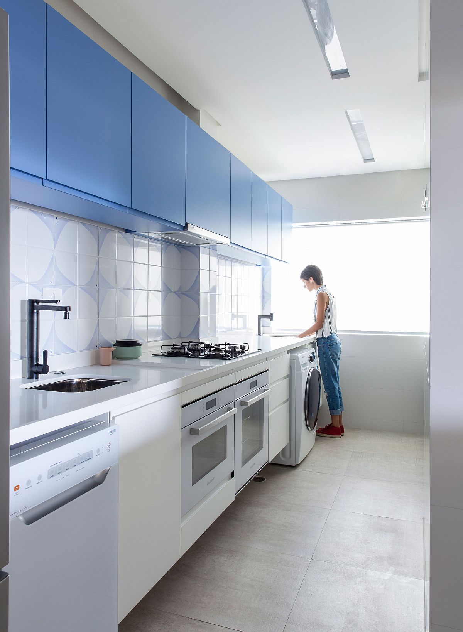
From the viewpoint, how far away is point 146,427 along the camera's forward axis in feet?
5.13

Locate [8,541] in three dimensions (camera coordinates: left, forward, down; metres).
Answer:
(0.39, 0.79, 0.40)

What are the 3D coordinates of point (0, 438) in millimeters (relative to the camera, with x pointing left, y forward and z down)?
(392, 764, 207)

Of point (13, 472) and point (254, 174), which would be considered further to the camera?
point (254, 174)

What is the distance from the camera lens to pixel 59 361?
1.98m

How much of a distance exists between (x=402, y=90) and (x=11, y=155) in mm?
2421

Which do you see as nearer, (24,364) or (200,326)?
(24,364)

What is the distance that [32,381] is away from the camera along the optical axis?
173 cm

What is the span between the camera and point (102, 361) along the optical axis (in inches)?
85.6

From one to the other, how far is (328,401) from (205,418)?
2.45 meters

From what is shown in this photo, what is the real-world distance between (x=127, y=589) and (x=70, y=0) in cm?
235

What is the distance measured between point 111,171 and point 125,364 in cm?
94

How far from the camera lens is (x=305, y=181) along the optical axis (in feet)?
15.6

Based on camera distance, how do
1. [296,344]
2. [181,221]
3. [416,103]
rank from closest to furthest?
[181,221]
[416,103]
[296,344]

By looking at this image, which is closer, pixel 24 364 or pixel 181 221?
pixel 24 364

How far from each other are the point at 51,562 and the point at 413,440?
12.0 feet

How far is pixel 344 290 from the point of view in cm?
475

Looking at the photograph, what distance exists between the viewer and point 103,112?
1732mm

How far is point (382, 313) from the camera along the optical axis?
4594mm

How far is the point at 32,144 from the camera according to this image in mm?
1377

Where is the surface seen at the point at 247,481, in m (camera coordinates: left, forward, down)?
(-0.09, 2.53, 0.93)

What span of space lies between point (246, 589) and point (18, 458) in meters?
1.28

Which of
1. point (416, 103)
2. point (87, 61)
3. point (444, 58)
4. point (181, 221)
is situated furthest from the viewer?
point (416, 103)
